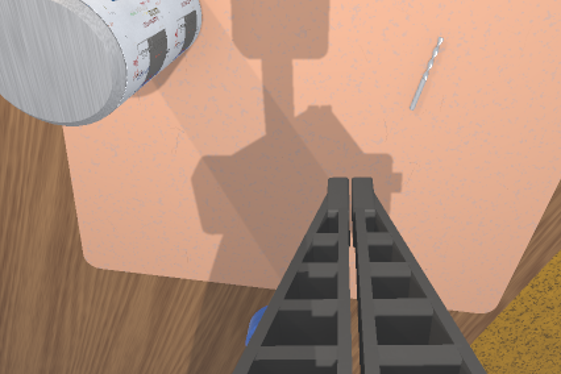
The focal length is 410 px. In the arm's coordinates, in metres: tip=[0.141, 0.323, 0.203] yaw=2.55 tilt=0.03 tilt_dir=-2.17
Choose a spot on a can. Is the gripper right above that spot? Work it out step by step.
Can: at (83, 37)
Where the gripper would land: (344, 46)
Error right in the picture ≈ -0.112 m
Error up in the picture ≈ 0.039 m
Picture right, in the arm's axes = (cos(yaw), sin(yaw)) = (cos(2.55), sin(2.55)) = (-0.830, 0.558)
Picture up, in the arm's axes = (-sin(yaw), cos(yaw)) = (-0.558, -0.830)
Move = error right * picture right + error up * picture up = -0.112 * (-0.830, 0.558) + 0.039 * (-0.558, -0.830) = (0.071, -0.095) m
Target = tip + move = (0.141, 0.323) + (0.071, -0.095) = (0.212, 0.228) m
Length of the move = sqrt(0.071^2 + (-0.095)^2) = 0.119 m
Lined up (within 0.02 m)? 0.119 >= 0.02, so no
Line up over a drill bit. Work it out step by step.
Drill bit: at (426, 75)
Where the gripper would land: (344, 46)
Error right in the picture ≈ 0.061 m
Error up in the picture ≈ -0.023 m
Picture right, in the arm's axes = (cos(yaw), sin(yaw)) = (cos(2.55), sin(2.55)) = (-0.830, 0.558)
Picture up, in the arm's axes = (-sin(yaw), cos(yaw)) = (-0.558, -0.830)
Move = error right * picture right + error up * picture up = 0.061 * (-0.830, 0.558) + (-0.023) * (-0.558, -0.830) = (-0.038, 0.053) m
Target = tip + move = (0.141, 0.323) + (-0.038, 0.053) = (0.103, 0.376) m
Length of the move = sqrt((-0.038)^2 + 0.053^2) = 0.065 m
Lined up to begin with (within 0.02 m)? 0.065 >= 0.02, so no
